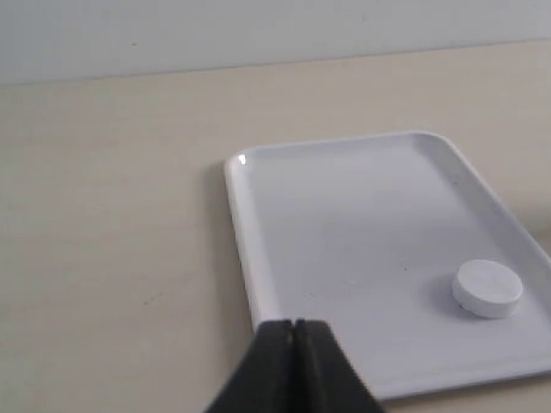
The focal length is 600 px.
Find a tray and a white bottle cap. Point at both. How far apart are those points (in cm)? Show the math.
Tray: pixel (358, 230), depth ≈ 43.3 cm
White bottle cap: pixel (487, 288), depth ≈ 36.6 cm
Gap in the image plane ≈ 7.8 cm
Depth gap = 43.3 - 36.6 = 6.7 cm
Distance = sqrt(gap in the image plane^2 + depth gap^2) = sqrt(7.8^2 + 6.7^2) = 10.3 cm
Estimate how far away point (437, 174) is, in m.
0.492
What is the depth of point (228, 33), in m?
0.658
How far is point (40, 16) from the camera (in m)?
0.606
